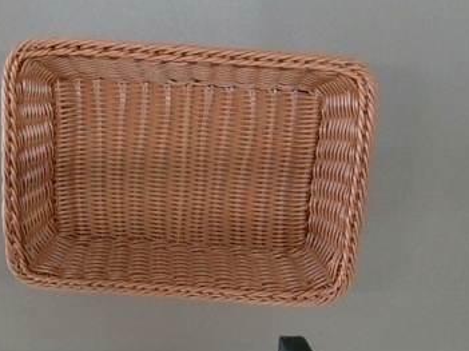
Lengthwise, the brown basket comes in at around 13.4 inches.
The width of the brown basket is 9.4 inches.
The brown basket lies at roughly 21.4 inches from the camera.
